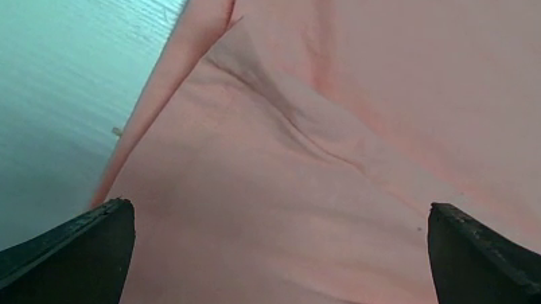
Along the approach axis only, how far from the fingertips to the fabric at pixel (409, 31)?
roughly 0.14 meters

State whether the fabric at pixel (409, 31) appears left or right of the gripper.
right

